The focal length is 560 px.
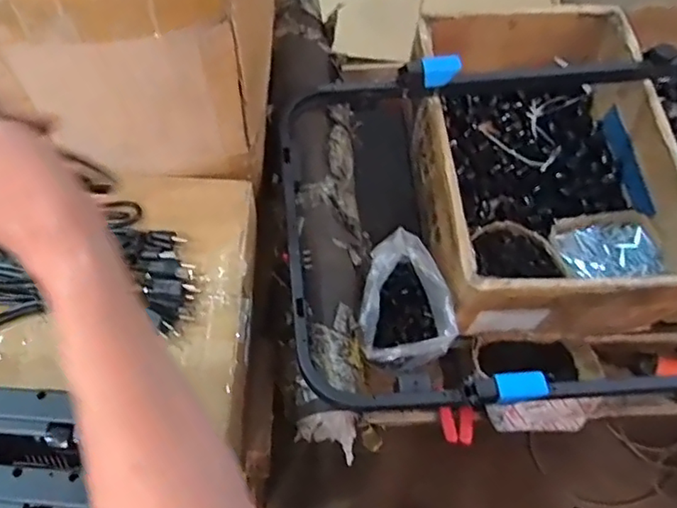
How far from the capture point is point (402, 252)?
84.1 centimetres

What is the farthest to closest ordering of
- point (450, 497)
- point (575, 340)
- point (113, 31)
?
point (450, 497), point (575, 340), point (113, 31)

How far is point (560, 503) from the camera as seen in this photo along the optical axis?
146.8 centimetres

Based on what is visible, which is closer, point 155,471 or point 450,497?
point 155,471

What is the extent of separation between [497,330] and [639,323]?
0.659 feet

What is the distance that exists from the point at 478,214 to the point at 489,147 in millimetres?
145

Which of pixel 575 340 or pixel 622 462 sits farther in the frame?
pixel 622 462

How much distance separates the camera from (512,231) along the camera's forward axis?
3.109ft

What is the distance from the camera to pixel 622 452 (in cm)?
150.5

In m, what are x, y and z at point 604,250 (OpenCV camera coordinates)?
(0.407, -0.002, 0.949)

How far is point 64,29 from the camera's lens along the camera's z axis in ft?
1.803

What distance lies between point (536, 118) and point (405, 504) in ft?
3.066

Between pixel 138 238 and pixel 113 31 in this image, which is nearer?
pixel 113 31

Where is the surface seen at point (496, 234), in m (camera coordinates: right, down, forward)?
(0.245, -0.028, 0.948)

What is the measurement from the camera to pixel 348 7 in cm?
205.8

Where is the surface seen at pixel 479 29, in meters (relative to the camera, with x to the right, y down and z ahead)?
(0.245, -0.401, 1.095)

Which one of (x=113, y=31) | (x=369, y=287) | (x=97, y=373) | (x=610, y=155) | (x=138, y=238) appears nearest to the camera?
(x=97, y=373)

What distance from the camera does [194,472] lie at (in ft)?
1.061

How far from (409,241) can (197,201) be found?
31.0 centimetres

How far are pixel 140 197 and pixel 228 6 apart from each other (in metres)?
0.272

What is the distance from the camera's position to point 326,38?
1017 millimetres

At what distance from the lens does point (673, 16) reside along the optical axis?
124.9 centimetres

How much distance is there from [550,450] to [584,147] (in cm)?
82.8
